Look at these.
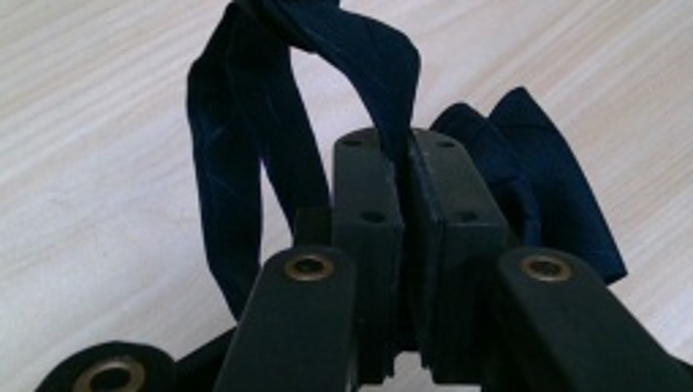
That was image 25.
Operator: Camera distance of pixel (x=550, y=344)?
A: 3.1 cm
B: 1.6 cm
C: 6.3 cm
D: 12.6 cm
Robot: C
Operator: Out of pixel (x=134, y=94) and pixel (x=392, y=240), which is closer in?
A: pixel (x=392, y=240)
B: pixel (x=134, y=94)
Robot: A
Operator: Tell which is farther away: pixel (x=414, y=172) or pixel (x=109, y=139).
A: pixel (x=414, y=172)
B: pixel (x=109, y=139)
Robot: B
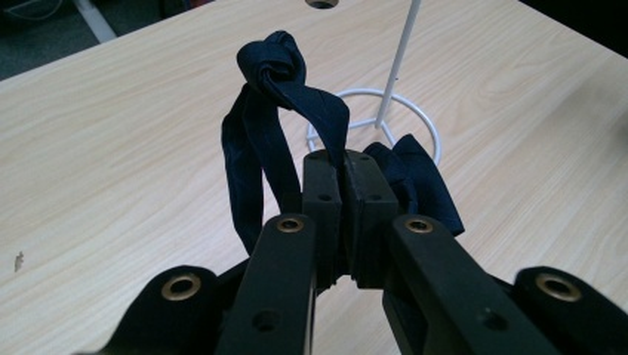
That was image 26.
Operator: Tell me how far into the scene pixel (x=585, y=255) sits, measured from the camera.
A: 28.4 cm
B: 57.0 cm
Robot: A
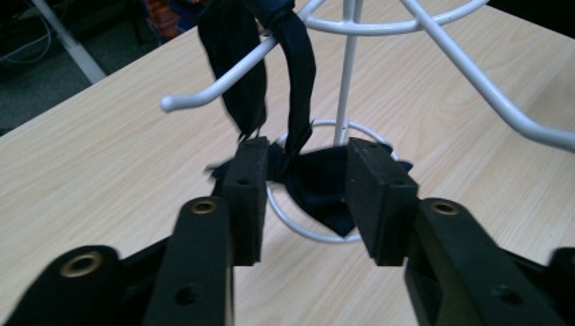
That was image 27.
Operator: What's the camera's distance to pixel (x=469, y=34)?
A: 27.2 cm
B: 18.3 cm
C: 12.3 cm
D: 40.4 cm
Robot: D
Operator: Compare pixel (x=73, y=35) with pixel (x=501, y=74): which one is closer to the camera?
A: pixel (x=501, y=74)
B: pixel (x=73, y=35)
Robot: A
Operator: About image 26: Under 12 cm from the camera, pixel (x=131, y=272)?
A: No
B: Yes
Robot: A
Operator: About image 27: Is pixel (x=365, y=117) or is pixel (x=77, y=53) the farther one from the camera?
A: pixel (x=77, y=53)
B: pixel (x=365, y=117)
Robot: A
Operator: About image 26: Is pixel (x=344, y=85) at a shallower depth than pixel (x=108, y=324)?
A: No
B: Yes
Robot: A
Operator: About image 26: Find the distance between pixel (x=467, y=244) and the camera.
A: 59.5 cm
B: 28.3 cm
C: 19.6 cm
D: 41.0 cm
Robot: B
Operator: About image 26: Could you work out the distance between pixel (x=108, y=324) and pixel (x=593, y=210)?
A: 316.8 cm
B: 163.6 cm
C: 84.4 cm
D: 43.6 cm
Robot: D
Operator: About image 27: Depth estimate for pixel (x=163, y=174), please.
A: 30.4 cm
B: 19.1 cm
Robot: A
